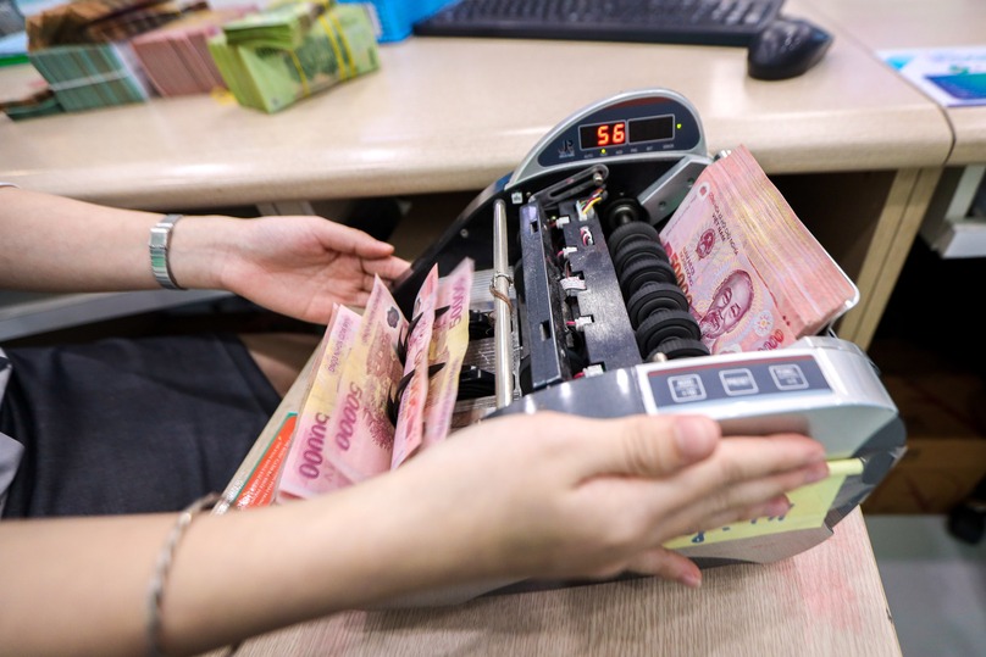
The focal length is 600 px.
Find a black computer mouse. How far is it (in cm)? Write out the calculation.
Position in the image: (786, 49)
Edges: (747, 63), (830, 34)
Apparent size = sqrt((830 - 747)**2 + (63 - 34)**2) = 88 px
Actual size ~ 8.5 cm
Distance from the camera = focal length * actual size / apparent size = 600 * 8.5 / 88 = 58.0 cm
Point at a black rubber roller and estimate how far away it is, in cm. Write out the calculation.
Position in the image: (665, 329)
Edges: (637, 337), (697, 322)
Apparent size = sqrt((697 - 637)**2 + (337 - 322)**2) = 62 px
Actual size ~ 4.0 cm
Distance from the camera = focal length * actual size / apparent size = 600 * 4.0 / 62 = 38.7 cm
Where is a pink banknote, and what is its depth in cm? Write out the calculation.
Position in the image: (751, 261)
Edges: (697, 181), (799, 337)
Apparent size = sqrt((799 - 697)**2 + (337 - 181)**2) = 186 px
Actual size ~ 12.1 cm
Distance from the camera = focal length * actual size / apparent size = 600 * 12.1 / 186 = 39.0 cm
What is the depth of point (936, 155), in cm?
48.6
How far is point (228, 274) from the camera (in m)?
0.584
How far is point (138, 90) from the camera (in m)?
0.792
